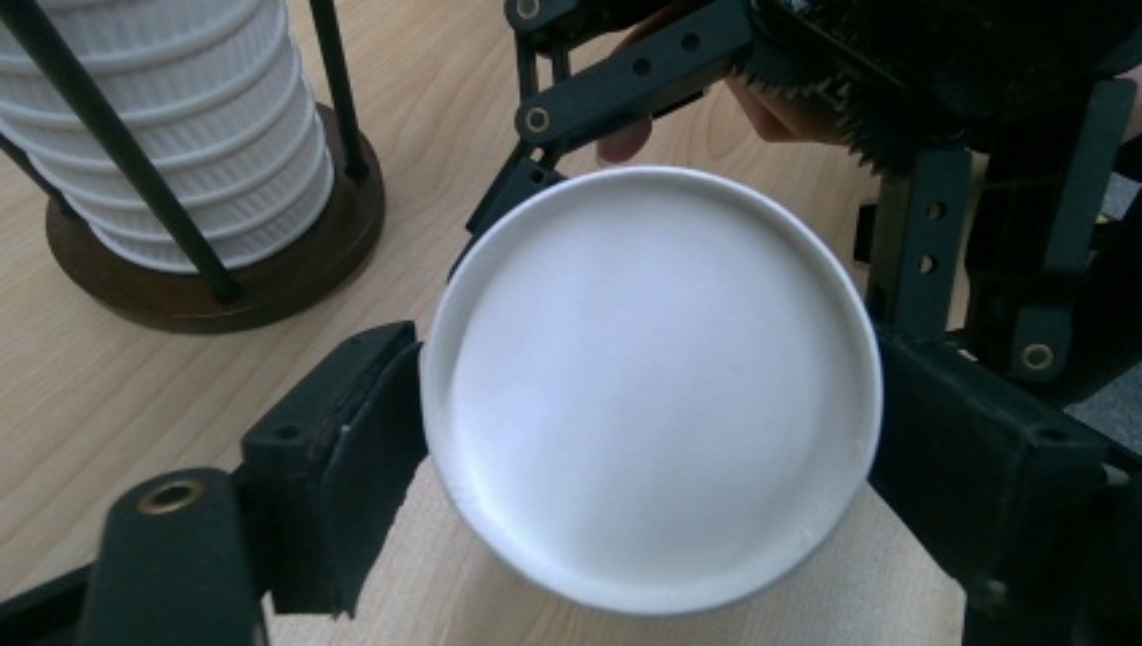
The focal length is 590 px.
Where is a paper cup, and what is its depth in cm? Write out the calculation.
Pixel: (653, 367)
Edges: (490, 230), (810, 550)
Apparent size = √((810 - 490)² + (550 - 230)²) = 453 px
True size ≈ 5.4 cm
Distance from the camera = focal length × true size / apparent size = 590 × 5.4 / 453 = 7.0 cm
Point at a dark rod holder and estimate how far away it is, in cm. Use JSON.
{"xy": [36, 47], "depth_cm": 10.8}
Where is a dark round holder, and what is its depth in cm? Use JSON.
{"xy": [168, 302], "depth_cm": 18.1}
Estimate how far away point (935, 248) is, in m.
0.11
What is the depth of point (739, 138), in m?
0.27
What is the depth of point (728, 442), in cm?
7.2
